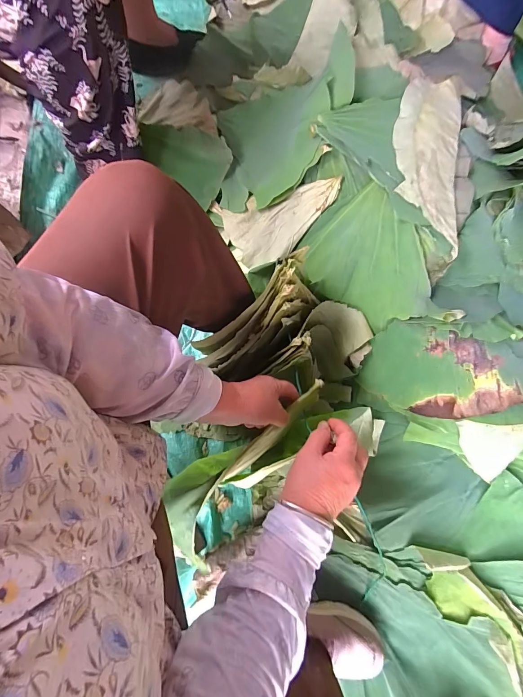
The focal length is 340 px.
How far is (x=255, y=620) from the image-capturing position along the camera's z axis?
0.858 feet

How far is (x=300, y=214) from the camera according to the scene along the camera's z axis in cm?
67.1

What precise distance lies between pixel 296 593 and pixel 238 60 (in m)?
1.193

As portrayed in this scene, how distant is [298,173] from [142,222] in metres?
0.445

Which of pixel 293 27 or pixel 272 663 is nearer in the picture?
pixel 272 663

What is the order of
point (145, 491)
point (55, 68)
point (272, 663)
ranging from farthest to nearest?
1. point (55, 68)
2. point (145, 491)
3. point (272, 663)

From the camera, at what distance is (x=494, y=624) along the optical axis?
512 millimetres

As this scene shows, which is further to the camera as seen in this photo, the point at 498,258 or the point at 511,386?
the point at 498,258

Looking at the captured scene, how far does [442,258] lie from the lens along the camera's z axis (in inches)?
24.03

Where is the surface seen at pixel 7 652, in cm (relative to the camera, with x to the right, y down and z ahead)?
(-9.3, 11.2, 12.6)

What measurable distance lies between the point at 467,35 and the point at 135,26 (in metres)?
0.805

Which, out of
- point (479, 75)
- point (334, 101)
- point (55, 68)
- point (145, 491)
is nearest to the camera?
point (145, 491)

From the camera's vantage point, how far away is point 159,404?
12.85 inches

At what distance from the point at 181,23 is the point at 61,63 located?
0.860 metres

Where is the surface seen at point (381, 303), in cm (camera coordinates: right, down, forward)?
(21.4, -8.0, 60.6)

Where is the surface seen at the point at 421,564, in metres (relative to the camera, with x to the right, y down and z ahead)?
(0.255, 0.344, 0.541)

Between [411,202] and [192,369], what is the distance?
0.512m

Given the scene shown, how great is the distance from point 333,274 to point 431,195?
0.720 feet

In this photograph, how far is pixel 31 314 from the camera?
0.758 ft

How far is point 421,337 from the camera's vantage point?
589 mm

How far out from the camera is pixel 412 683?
53.6 centimetres

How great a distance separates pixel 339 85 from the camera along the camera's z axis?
25.74 inches
